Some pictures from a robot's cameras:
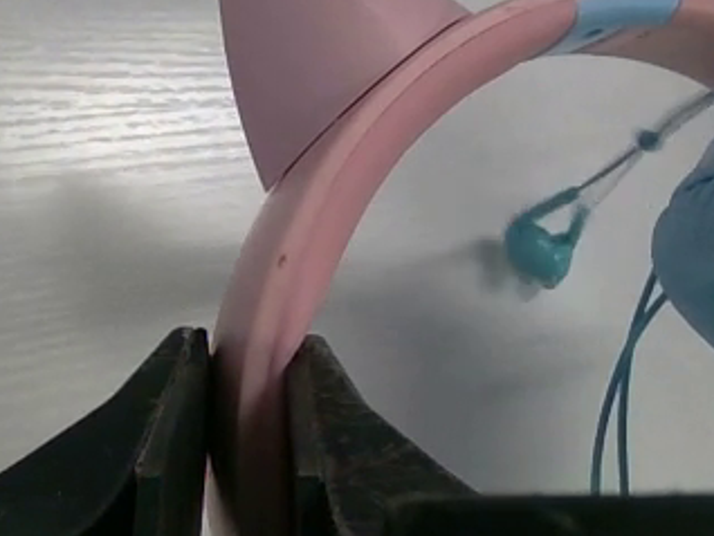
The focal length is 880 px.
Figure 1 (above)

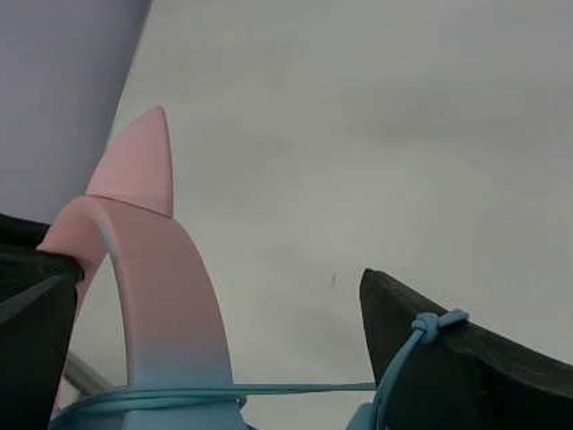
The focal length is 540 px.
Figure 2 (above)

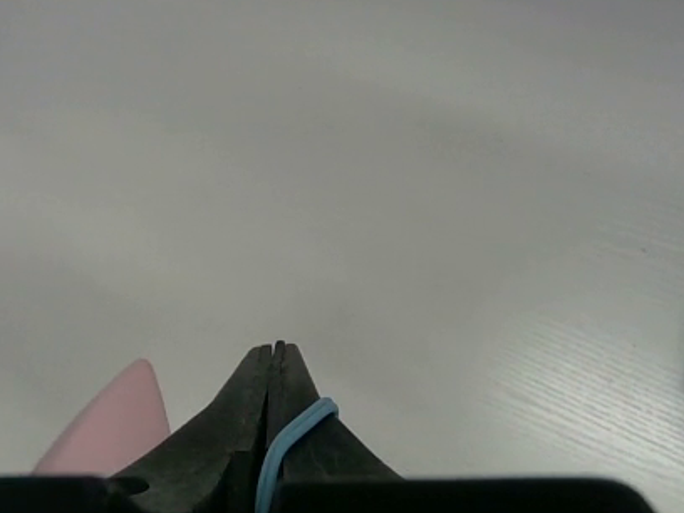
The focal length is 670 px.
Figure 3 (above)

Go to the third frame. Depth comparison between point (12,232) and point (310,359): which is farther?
Point (12,232)
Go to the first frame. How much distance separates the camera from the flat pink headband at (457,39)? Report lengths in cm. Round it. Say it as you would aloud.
Fourteen centimetres
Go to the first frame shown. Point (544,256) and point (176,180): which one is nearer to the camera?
Point (176,180)
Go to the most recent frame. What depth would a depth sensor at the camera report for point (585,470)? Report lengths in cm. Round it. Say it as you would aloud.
Thirty-three centimetres
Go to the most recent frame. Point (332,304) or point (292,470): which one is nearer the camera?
Point (292,470)
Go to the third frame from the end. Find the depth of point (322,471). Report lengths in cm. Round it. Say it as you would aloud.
Nine centimetres
